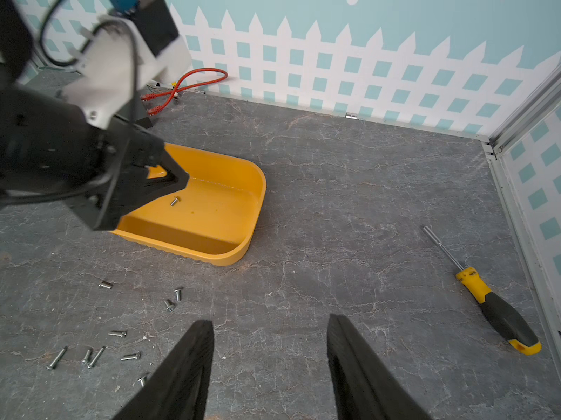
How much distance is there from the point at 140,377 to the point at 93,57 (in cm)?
32.7

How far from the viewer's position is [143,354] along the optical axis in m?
0.303

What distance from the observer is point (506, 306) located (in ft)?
1.095

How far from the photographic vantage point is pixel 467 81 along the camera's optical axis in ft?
1.645

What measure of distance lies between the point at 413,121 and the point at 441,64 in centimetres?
12.9

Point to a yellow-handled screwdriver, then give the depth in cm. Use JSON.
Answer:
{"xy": [496, 306], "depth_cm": 33.6}

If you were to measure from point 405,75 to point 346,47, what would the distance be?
0.140 metres

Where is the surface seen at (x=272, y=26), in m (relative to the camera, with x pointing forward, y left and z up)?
(0.481, 0.017, 0.357)

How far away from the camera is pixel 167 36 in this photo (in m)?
0.167

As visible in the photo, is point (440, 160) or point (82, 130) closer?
point (82, 130)

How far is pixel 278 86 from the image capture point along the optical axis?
1.904 ft

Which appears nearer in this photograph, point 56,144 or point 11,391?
point 56,144

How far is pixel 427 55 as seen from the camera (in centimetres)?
47.6

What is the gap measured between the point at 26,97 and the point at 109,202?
2.55 inches

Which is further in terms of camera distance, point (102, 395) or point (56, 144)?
point (102, 395)

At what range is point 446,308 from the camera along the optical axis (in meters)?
0.356

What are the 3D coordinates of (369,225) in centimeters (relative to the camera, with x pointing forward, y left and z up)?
(41.7, -15.4, -2.4)

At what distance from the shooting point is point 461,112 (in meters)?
0.554

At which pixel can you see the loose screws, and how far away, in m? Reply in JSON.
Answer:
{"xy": [95, 356], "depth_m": 0.295}
